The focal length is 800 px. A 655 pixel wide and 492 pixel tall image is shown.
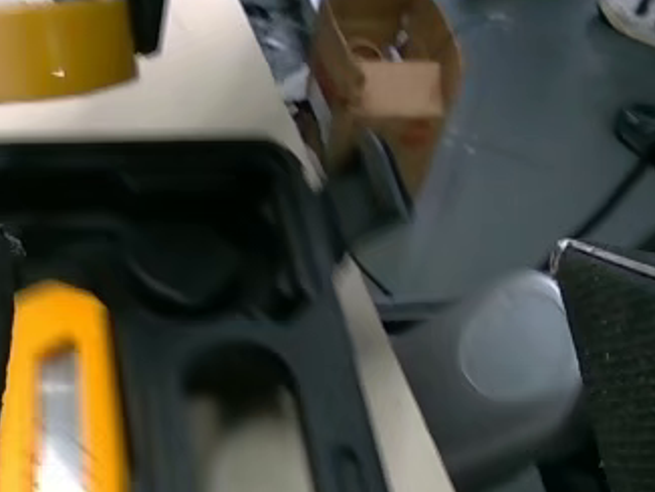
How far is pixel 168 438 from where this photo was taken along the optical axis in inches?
6.92

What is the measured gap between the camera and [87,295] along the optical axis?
0.205 m

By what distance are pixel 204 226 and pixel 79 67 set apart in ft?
0.254

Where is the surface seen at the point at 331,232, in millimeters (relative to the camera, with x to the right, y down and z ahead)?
(0, -3, 217)

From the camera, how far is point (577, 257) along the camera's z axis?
0.099 meters

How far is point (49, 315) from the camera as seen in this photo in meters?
0.194

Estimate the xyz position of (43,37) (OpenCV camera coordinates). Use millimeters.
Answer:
(-56, -41, 154)

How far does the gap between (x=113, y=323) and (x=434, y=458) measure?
0.300 ft

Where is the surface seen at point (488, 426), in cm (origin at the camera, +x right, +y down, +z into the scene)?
(8.0, 9.1, 40.1)

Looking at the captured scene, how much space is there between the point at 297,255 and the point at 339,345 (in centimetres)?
3.1

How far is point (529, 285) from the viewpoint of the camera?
0.426 m

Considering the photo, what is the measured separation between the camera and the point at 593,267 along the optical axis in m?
0.096

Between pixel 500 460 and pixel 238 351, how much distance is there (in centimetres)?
24.7

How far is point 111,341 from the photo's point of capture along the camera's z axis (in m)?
0.197

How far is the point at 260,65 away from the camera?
359 mm

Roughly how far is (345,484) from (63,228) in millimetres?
113

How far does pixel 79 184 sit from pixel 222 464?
0.091m

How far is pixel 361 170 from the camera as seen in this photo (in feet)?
0.686
